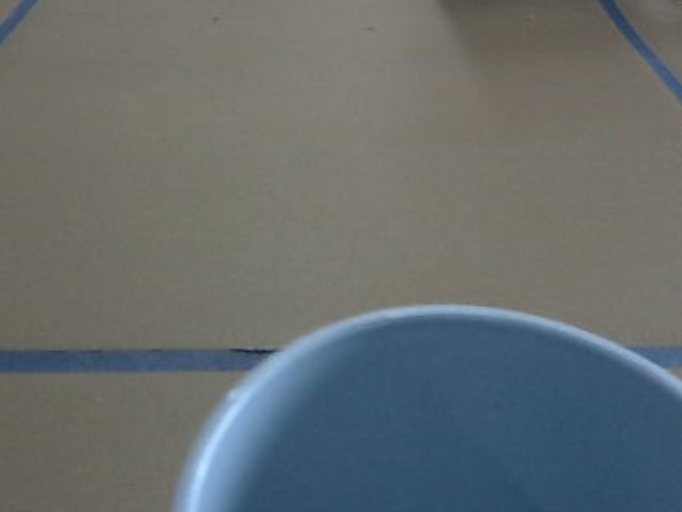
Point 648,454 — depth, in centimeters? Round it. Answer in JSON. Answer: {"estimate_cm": 13}
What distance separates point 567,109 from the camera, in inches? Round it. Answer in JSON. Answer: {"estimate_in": 18}
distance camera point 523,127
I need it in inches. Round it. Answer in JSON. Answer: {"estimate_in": 17}
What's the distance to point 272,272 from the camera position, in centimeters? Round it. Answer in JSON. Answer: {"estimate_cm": 32}
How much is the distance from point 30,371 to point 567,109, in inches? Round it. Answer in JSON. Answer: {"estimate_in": 12}
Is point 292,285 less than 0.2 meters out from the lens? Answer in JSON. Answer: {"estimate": false}
